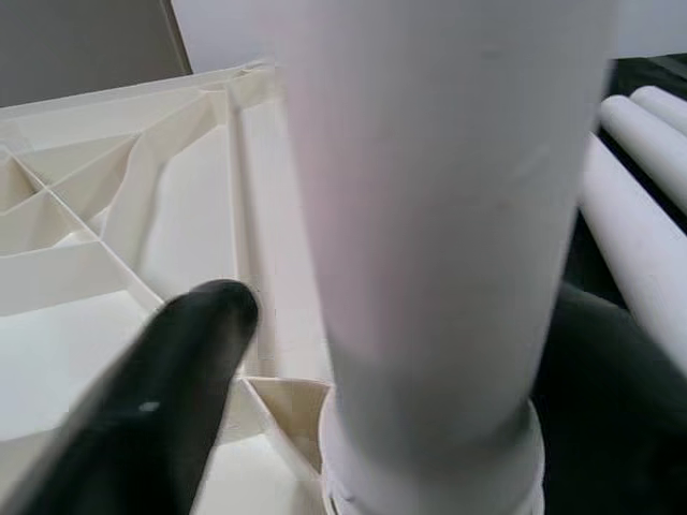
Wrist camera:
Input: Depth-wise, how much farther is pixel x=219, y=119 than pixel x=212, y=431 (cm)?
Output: Approx. 29.9 centimetres.
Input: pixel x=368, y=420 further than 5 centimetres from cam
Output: Yes.
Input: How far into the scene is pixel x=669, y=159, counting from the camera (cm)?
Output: Approx. 20.5 centimetres.
